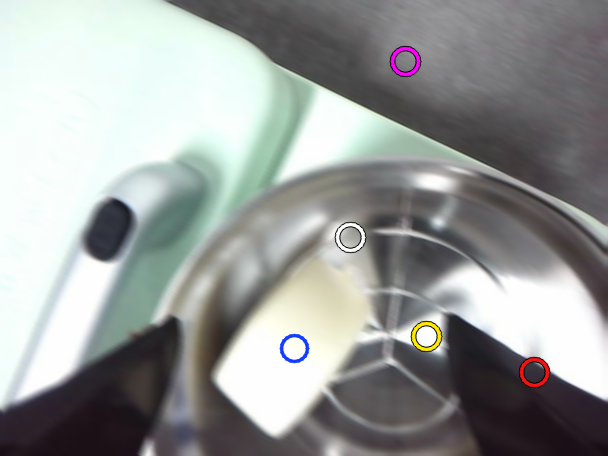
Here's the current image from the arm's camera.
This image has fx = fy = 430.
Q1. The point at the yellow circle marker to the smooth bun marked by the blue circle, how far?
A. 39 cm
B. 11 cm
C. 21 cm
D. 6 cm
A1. D

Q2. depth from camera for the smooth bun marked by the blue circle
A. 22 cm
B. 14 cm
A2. B

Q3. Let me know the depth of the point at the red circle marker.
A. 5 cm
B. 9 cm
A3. B

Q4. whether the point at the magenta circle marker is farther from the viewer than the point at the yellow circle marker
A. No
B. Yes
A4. B

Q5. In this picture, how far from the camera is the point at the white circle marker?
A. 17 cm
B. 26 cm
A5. A

